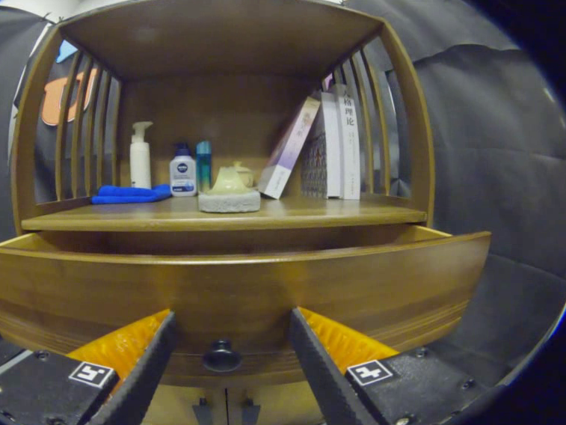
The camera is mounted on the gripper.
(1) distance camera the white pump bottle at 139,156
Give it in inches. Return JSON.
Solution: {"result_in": 16.7}
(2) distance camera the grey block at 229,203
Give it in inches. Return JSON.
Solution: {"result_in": 10.4}
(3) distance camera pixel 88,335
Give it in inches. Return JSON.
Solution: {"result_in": 4.2}
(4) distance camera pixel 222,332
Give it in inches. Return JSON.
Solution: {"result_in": 5.1}
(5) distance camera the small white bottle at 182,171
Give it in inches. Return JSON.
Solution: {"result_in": 19.3}
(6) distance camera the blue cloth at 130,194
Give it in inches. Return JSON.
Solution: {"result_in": 14.9}
